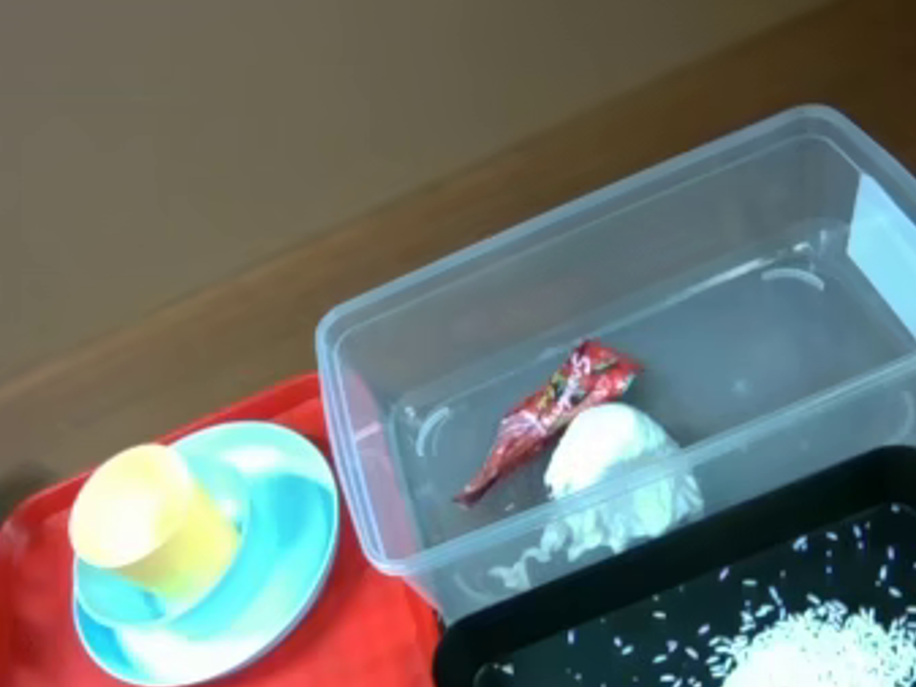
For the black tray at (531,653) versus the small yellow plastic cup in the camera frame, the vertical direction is down.
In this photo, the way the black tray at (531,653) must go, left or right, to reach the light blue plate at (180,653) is left.
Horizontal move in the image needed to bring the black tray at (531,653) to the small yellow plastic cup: left.
